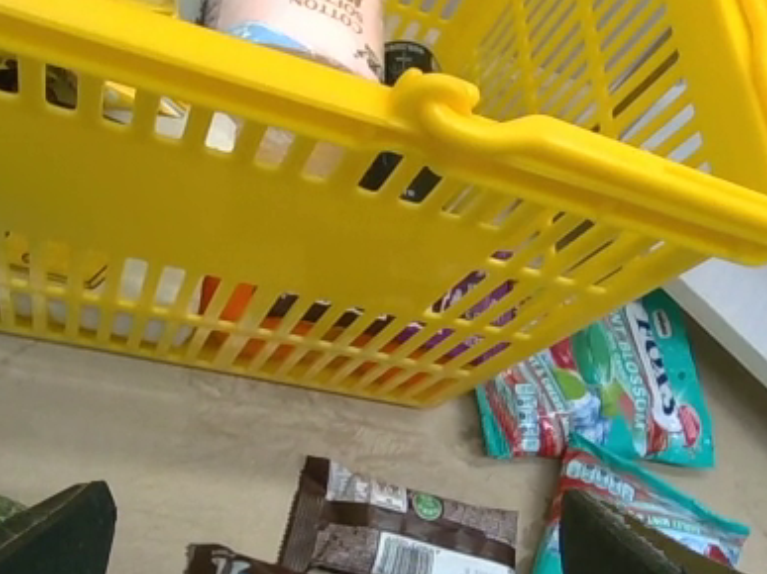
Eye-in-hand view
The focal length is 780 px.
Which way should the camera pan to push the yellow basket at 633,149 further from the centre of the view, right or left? Left
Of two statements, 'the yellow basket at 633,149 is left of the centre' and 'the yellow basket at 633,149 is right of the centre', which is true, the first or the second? The second
